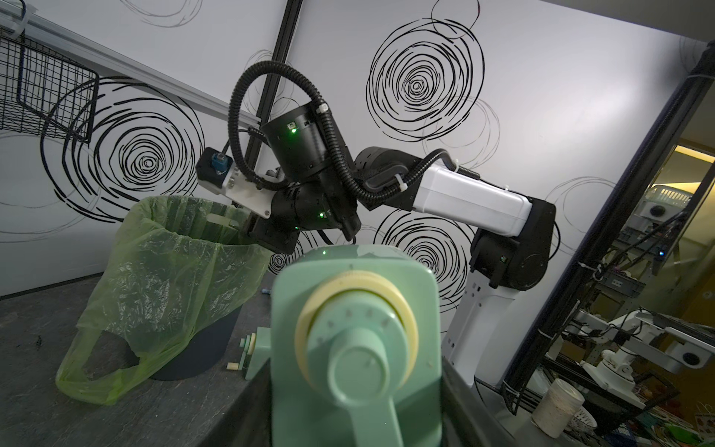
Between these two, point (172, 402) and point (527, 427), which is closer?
point (172, 402)

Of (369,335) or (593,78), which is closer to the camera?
(369,335)

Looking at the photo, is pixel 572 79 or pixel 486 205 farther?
pixel 572 79

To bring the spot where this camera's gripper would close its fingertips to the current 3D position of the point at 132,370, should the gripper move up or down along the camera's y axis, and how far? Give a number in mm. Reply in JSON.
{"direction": "down", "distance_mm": 138}

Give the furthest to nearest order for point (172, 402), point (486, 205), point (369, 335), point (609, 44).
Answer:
point (609, 44) → point (172, 402) → point (486, 205) → point (369, 335)

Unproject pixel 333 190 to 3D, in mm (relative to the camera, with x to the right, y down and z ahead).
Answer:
(-23, -35, 265)

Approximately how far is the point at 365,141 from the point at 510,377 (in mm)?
767

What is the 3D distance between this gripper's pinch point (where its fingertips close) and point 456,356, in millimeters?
401

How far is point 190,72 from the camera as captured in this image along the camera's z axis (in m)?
0.590

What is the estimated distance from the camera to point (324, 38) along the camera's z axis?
2.544 feet

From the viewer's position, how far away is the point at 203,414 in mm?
384

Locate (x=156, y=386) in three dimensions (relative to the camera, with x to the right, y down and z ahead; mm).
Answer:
(-314, 237, 393)

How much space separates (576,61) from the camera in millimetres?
612

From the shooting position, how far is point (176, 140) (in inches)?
24.74

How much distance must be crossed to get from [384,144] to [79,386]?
2.479ft

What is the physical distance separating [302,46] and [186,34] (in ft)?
1.153

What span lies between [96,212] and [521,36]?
1.073 m

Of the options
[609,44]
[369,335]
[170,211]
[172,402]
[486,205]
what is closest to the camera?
[369,335]

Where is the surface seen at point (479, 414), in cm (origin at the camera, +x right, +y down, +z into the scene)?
(2.9, 4.2, 5.9)

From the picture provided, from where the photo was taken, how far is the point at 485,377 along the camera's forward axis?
2.427 feet

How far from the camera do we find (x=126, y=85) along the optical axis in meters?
0.494

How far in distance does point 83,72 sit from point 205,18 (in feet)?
0.893

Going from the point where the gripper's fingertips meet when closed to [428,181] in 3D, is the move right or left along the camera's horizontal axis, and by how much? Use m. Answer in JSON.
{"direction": "right", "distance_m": 0.085}

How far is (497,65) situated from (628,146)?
36.2 centimetres

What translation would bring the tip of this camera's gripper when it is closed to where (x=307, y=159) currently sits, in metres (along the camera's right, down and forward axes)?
(-0.047, -0.112, 0.152)

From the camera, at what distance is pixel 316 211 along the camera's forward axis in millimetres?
272

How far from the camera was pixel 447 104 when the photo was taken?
69.9 cm
